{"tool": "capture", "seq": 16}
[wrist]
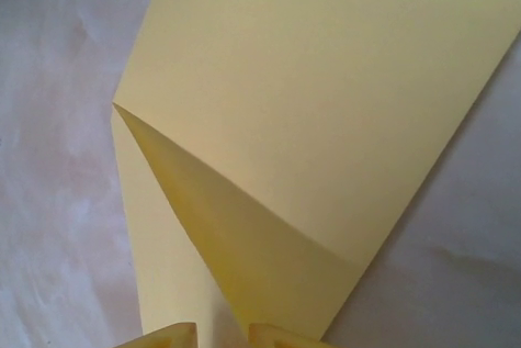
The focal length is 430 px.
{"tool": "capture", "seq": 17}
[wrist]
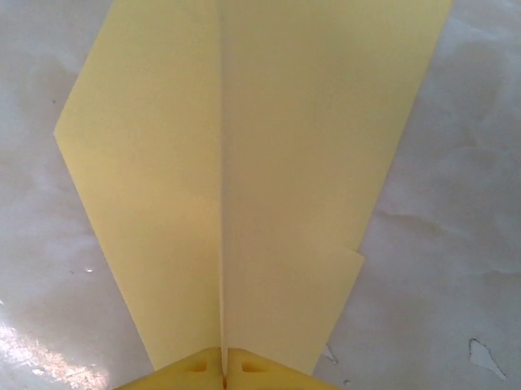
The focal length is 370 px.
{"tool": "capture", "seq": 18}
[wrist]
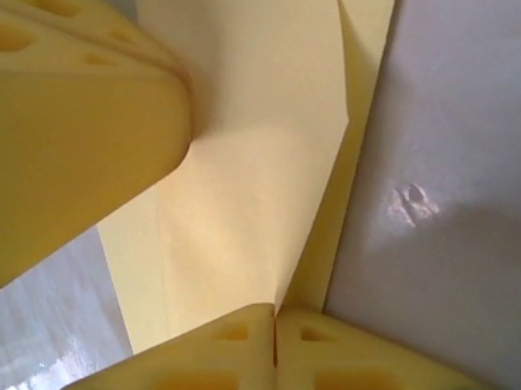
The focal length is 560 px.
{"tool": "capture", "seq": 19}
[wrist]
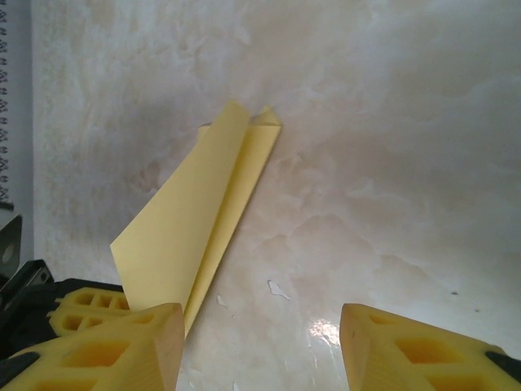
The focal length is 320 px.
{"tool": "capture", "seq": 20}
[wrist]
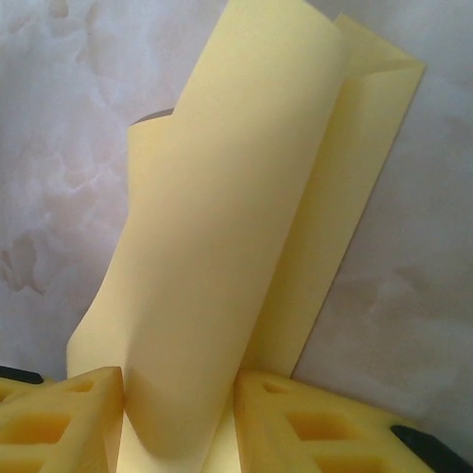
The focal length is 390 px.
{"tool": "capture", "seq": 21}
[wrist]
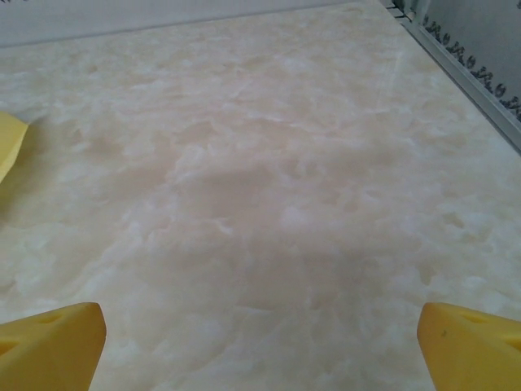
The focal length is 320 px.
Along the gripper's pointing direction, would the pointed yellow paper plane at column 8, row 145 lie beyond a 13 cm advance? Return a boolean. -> True
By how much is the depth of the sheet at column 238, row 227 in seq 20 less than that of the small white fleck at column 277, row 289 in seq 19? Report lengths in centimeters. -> 9.9 cm
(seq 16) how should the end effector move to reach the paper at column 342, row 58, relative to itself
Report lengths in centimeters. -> 2.8 cm right / 5.5 cm up / 3.4 cm forward
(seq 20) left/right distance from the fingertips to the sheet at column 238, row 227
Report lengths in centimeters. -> 1.1 cm right
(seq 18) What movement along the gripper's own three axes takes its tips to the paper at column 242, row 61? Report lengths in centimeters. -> 0.5 cm left / 4.1 cm up / 2.0 cm forward
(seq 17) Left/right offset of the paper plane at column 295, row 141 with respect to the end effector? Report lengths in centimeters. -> 2.3 cm right
